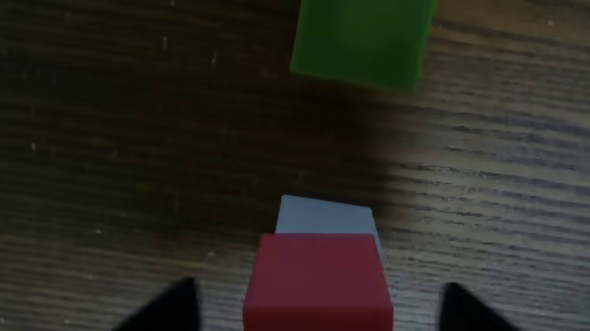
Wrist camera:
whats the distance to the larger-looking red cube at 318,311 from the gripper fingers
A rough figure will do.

Looks like 2 cm.

